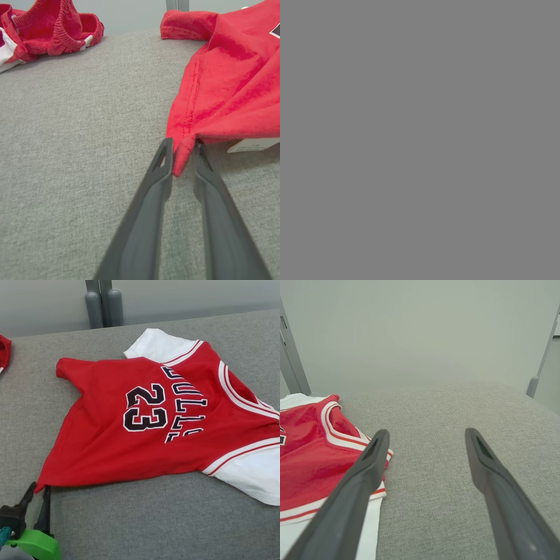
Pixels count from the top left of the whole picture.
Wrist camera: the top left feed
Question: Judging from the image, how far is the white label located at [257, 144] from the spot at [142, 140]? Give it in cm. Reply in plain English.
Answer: The real-world distance between the white label located at [257, 144] and the spot at [142, 140] is approximately 8.7 cm.

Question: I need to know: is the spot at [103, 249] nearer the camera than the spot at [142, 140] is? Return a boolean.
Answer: True

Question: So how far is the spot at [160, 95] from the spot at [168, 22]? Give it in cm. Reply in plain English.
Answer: The spot at [168, 22] lies at a distance from the spot at [160, 95] of about 13.7 cm.

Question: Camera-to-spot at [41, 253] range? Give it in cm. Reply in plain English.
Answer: Along the camera's viewing axis, the spot at [41, 253] is 12.7 cm out.

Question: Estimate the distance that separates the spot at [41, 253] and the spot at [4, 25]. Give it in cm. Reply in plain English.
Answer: From the spot at [41, 253] to the spot at [4, 25] it is 30.0 cm.

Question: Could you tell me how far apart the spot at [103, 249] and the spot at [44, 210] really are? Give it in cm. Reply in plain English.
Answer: The spot at [44, 210] lies at a distance from the spot at [103, 249] of about 5.2 cm.

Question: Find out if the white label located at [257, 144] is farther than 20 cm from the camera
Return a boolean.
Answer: False

